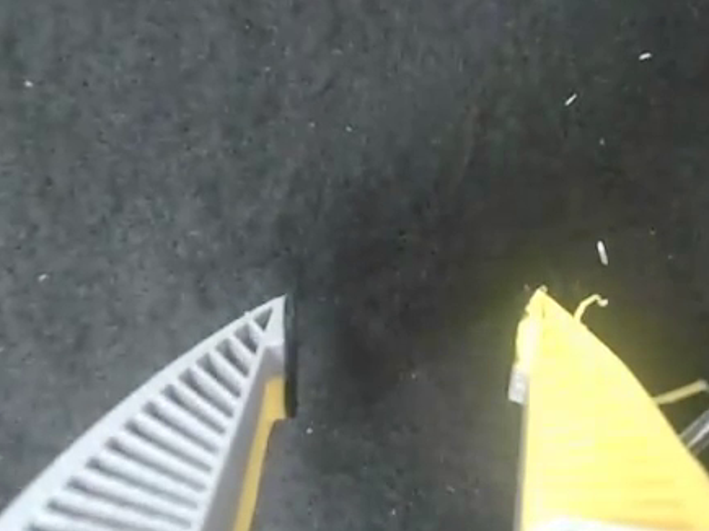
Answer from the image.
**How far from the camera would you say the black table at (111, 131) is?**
approx. 138 mm

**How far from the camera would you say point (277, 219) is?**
approx. 139 mm

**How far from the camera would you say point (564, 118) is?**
approx. 133 mm

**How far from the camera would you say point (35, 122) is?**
approx. 138 mm

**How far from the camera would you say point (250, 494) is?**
approx. 102 mm

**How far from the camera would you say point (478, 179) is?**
approx. 135 mm

